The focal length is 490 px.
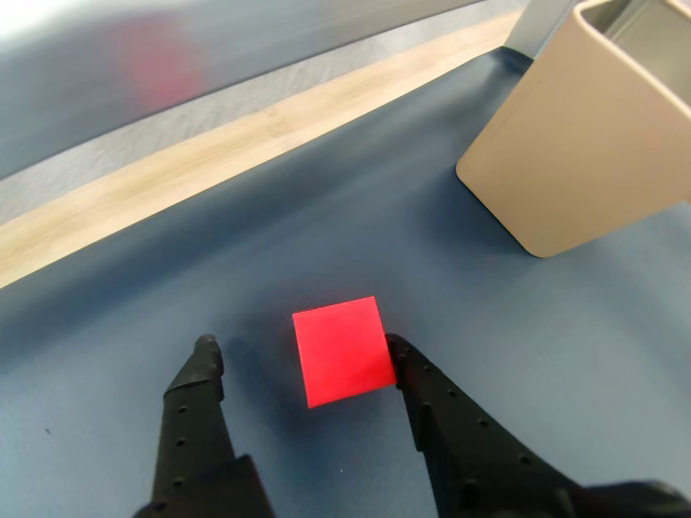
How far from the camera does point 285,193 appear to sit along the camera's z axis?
0.659ft

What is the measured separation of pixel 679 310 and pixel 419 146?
16.4 centimetres

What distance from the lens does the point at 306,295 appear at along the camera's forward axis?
0.180 meters

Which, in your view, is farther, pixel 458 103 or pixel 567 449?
pixel 458 103

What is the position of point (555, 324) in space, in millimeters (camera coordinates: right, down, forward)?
(93, 33, 189)

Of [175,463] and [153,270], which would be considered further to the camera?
[153,270]

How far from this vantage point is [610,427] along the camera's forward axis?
168 mm

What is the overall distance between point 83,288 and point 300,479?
105mm

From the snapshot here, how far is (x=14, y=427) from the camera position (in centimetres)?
13.4

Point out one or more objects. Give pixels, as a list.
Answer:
- box (582,150)
- red cube (341,351)

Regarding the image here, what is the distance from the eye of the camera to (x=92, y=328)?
6.26 inches

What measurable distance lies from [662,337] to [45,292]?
0.902ft

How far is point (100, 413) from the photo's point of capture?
5.69 inches

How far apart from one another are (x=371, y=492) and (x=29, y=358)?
131 mm

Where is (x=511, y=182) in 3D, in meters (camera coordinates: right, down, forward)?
(0.071, -0.025, 0.189)

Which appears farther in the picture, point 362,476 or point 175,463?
point 362,476

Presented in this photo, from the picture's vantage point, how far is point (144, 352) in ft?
0.520

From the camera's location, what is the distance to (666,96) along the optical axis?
106 millimetres
